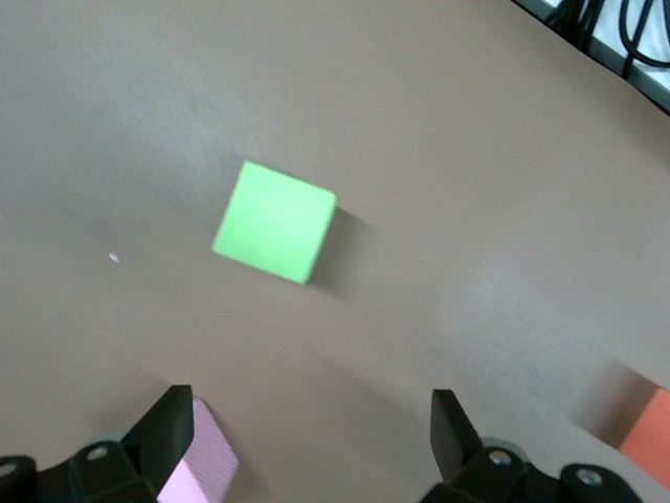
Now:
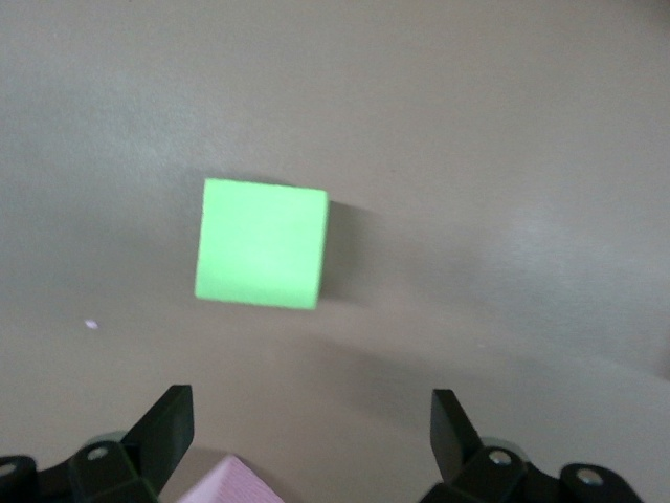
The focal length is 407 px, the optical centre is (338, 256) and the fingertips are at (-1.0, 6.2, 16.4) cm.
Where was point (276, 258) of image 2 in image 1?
[284, 235]
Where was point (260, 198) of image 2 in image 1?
[283, 186]
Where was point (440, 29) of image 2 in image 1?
[453, 89]
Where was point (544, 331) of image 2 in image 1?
[487, 359]
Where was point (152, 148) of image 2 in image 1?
[204, 127]
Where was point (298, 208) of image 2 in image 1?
[311, 202]
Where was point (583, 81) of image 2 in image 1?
[561, 162]
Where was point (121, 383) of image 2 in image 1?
[126, 313]
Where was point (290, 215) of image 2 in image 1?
[303, 204]
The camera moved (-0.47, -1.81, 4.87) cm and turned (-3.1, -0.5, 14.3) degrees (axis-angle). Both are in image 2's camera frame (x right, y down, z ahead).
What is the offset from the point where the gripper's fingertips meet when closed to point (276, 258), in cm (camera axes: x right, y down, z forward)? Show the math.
In image 1: (284, 235)
Lens distortion: small
Without the rotation = (284, 235) rotated by (3.1, 0.5, -14.3) degrees = (281, 227)
Shift in y = 227 − 258 = -31 px
Pixels from centre = 227 − 256 = -29 px
Depth = (focal length × move down − pixels from centre × move ahead) / shift = (407 × (-1.81) − (-29) × 4.87) / (-31) = (-736.67 − (-141.23)) / (-31) = -595.44 / (-31) = 19.2 cm
Right of the camera = (x − centre x) × depth / focal length = (276 − 338) × 19.2 / 407 = -2.9 cm
Down from the camera = (y − centre y) × depth / focal length = (258 − 256) × 19.2 / 407 = 0.1 cm
From the fingertips = (right, down, depth) − fingertips = (-2.9, 0.1, 19.2) − (-1.0, 6.2, 16.4) = (-1.9, -6.1, 2.8) cm
If I closed now, would that point be between the fingertips? no
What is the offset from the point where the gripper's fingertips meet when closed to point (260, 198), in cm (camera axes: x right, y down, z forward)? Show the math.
In image 1: (283, 186)
Lens distortion: small
Without the rotation = (283, 186) rotated by (3.1, 0.5, -14.3) degrees = (268, 179)
Shift in y = 179 − 198 = -19 px
Pixels from centre = 179 − 256 = -77 px
Depth = (focal length × move down − pixels from centre × move ahead) / shift = (407 × (-1.81) − (-77) × 4.87) / (-19) = (-736.67 − (-374.99)) / (-19) = -361.68 / (-19) = 19.0 cm
Right of the camera = (x − centre x) × depth / focal length = (260 − 338) × 19.0 / 407 = -3.6 cm
Down from the camera = (y − centre y) × depth / focal length = (198 − 256) × 19.0 / 407 = -2.7 cm
From the fingertips = (right, down, depth) − fingertips = (-3.6, -2.7, 19.0) − (-1.0, 6.2, 16.4) = (-2.6, -8.9, 2.6) cm
If I closed now, would that point be between the fingertips? no
